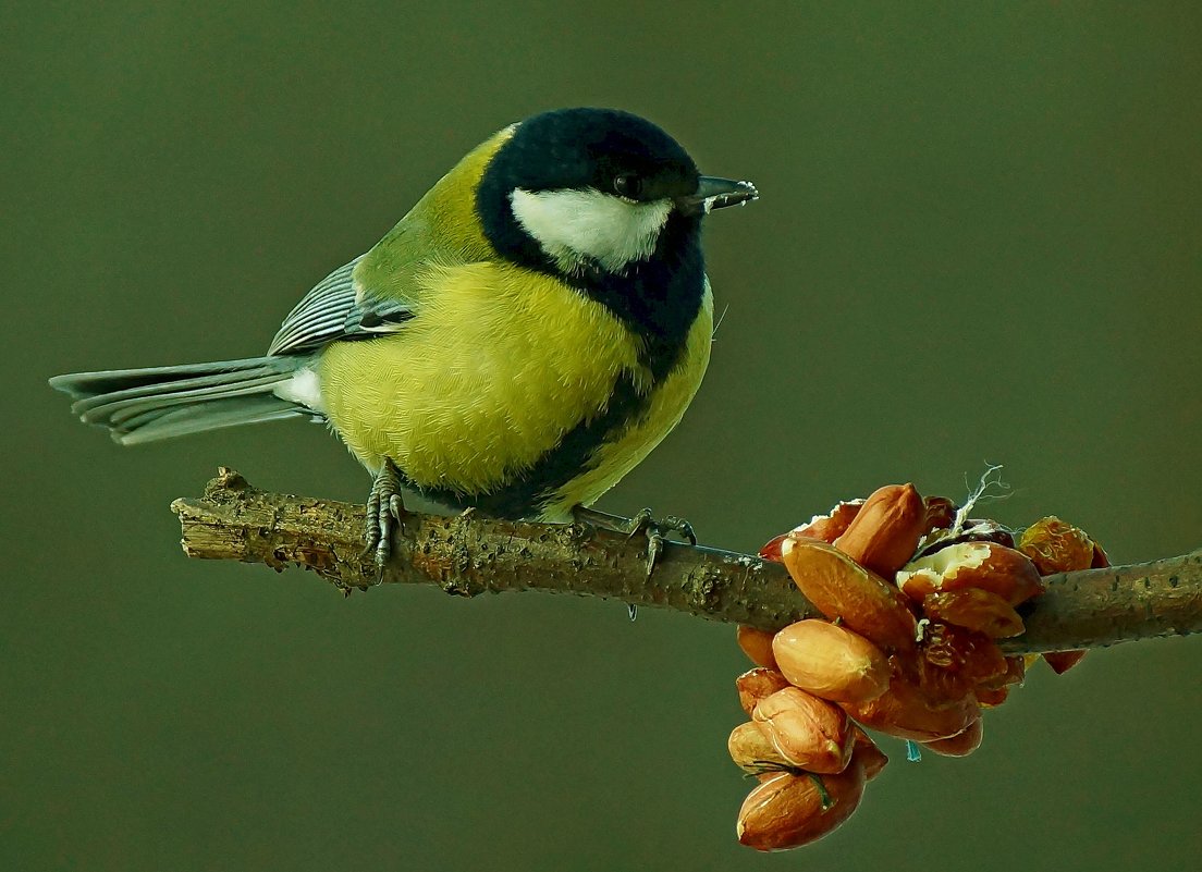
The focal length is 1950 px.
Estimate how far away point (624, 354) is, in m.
0.310
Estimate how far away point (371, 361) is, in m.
0.334
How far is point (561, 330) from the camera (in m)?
0.309
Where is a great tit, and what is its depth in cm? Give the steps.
Location: (483, 329)
Edge pixels: (127, 444), (752, 195)
Size in the image = √((752 - 127)² + (444 - 195)²) = 673 px
True size ≈ 11.0 cm
Distance from the camera = focal length · true size / size in the image = 1950 · 11.0 / 673 = 31.9 cm
